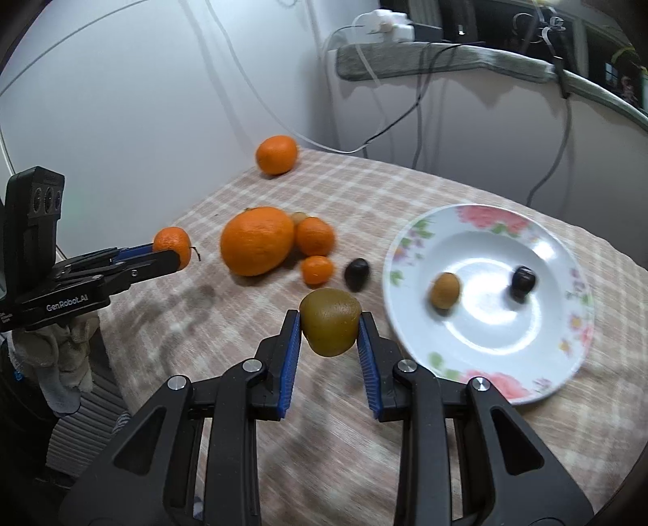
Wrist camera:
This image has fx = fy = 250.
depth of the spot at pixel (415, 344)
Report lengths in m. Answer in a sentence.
The spot at pixel (415, 344) sits 0.135m from the camera.

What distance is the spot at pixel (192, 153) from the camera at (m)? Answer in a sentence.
Seen from the camera, the spot at pixel (192, 153) lies at a depth of 0.348m.

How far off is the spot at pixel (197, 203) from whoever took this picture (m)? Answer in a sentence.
From the lens, the spot at pixel (197, 203) is about 0.385m away.

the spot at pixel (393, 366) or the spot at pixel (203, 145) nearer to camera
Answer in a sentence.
When the spot at pixel (393, 366) and the spot at pixel (203, 145) are compared by distance to the camera, the closer is the spot at pixel (393, 366).

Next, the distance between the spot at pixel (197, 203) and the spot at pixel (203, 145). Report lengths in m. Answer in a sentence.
The direct distance between the spot at pixel (197, 203) and the spot at pixel (203, 145) works out to 0.102m.

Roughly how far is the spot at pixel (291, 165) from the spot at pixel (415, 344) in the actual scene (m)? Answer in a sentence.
Taking depth into account, the spot at pixel (291, 165) and the spot at pixel (415, 344) are 0.343m apart.

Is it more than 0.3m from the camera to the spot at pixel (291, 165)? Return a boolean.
True

